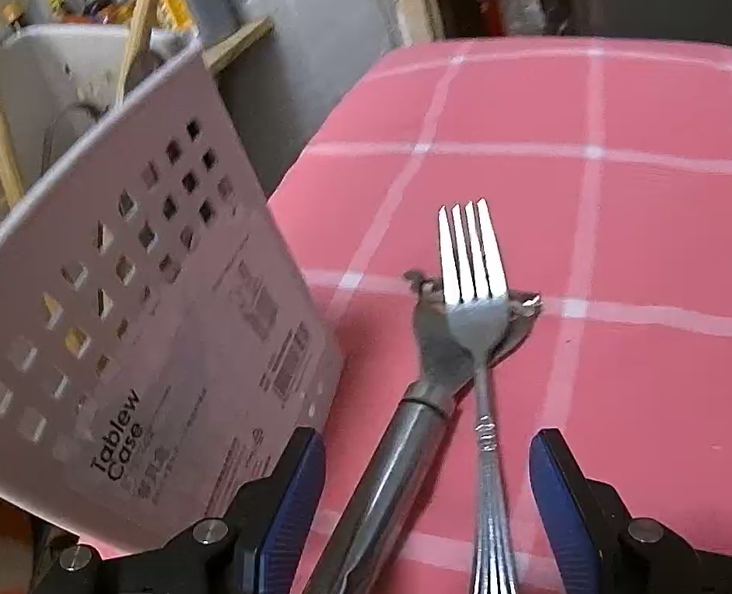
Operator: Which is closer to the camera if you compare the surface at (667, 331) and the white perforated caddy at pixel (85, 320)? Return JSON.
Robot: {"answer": "white perforated caddy at pixel (85, 320)"}
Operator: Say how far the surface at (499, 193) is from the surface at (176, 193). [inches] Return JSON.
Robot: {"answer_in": 6.7}
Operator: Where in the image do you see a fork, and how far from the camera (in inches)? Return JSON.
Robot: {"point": [482, 398], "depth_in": 6.3}
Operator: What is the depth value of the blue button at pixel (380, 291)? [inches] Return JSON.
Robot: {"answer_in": null}
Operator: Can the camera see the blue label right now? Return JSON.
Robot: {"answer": false}
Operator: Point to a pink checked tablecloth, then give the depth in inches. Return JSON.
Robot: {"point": [669, 242], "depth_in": 7.2}
